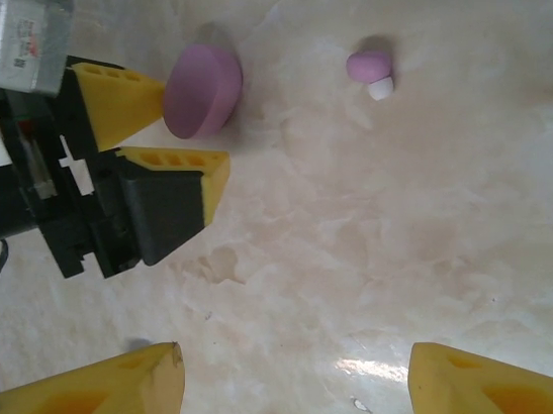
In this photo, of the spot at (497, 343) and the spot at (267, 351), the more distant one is the spot at (267, 351).
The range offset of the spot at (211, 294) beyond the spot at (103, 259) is 9.8 cm.
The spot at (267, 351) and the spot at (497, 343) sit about 14.6 cm from each other.
